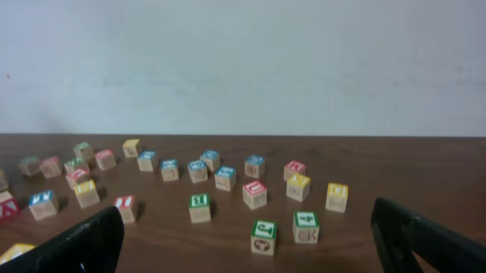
Getting the TCP in line with the cube located at (x=263, y=233) takes 29 millimeters right and 178 millimeters down.
From where the picture was taken, the cube located at (x=263, y=233) is about 319 millimeters away.
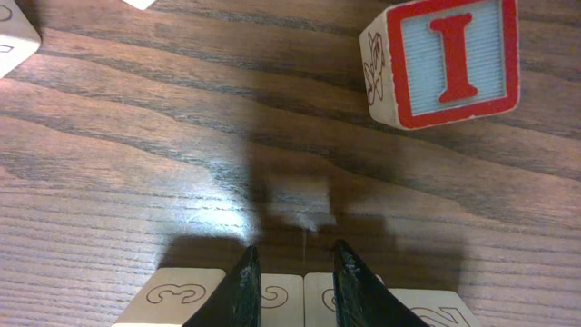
Getting the TCP in line with the cube located at (x=440, y=44) takes 36 millimeters right and 68 millimeters up.
From where the picture was taken, the cube located at (x=440, y=44) is about 69 millimeters away.
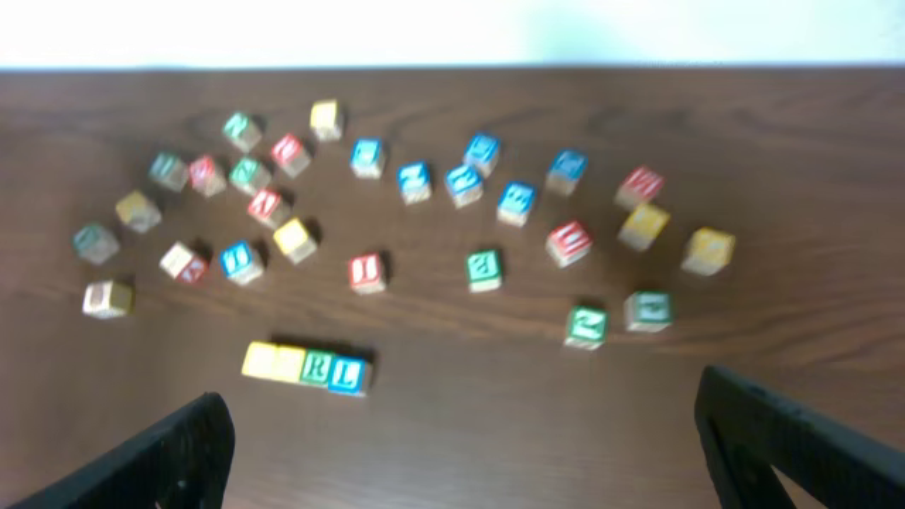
From where the picture was taken, the blue block located at (x=349, y=368) is about 433 millimeters away.
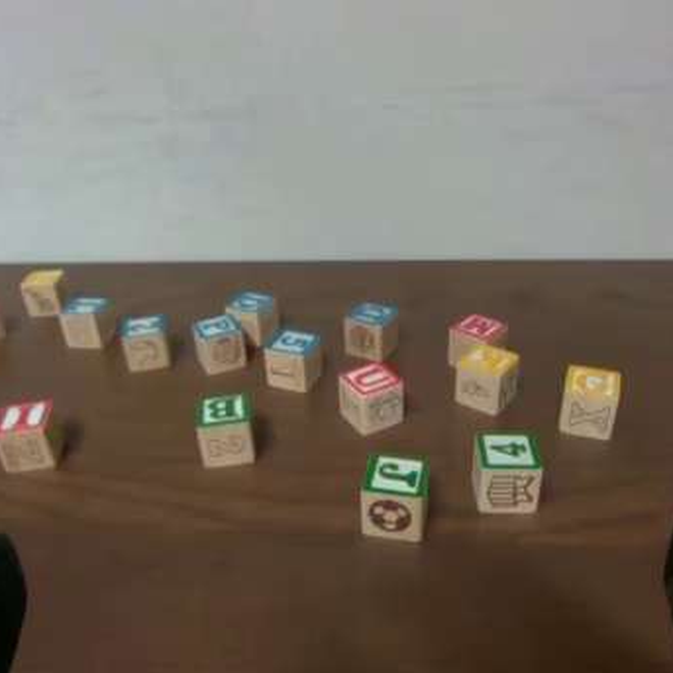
From where the picture was taken, the cube located at (x=395, y=487) is about 309 millimeters away.
